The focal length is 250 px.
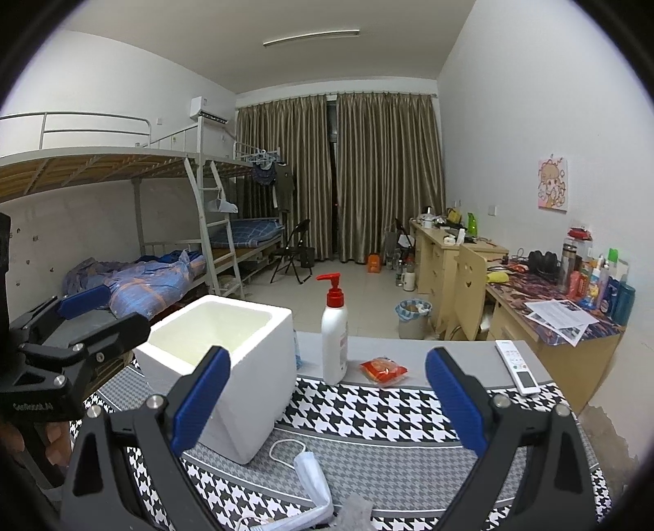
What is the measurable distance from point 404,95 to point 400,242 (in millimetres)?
2344

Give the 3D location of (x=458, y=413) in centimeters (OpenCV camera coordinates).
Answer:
(4.8, 4.9, 7.3)

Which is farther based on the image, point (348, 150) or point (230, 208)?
point (348, 150)

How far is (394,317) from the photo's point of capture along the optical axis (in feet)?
7.072

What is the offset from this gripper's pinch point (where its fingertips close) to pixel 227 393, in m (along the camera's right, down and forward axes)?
(-0.100, 0.077, 0.086)

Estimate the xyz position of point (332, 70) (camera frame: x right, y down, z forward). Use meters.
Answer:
(0.070, -3.116, 2.783)

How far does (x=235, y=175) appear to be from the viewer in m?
3.277

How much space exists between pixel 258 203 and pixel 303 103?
1.814 m

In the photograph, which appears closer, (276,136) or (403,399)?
(403,399)

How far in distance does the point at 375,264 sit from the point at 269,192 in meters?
2.014

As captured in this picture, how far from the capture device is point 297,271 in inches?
134.80

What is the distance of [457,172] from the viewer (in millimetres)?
2653

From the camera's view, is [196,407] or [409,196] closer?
[196,407]

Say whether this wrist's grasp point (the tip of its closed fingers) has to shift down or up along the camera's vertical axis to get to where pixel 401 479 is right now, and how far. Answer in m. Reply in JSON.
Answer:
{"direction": "down", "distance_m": 0.215}

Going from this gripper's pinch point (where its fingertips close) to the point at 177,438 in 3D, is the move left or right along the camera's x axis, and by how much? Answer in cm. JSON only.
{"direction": "left", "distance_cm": 4.8}

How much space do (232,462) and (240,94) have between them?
4886 millimetres

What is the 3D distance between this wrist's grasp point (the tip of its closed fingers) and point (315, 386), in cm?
32.3

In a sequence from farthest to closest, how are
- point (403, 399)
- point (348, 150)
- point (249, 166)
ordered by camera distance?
1. point (348, 150)
2. point (249, 166)
3. point (403, 399)

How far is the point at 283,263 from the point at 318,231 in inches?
29.07

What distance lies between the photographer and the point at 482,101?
155.2 cm

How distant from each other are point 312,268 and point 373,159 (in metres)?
1.858

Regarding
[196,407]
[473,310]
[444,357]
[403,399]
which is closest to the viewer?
[196,407]

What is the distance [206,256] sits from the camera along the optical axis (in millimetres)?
1795

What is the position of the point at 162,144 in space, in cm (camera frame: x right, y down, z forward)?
(-192.6, -157.2, 215.3)

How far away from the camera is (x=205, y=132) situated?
289.4 cm

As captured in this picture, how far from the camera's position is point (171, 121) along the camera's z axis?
221.2 centimetres

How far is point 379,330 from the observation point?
77.49 inches
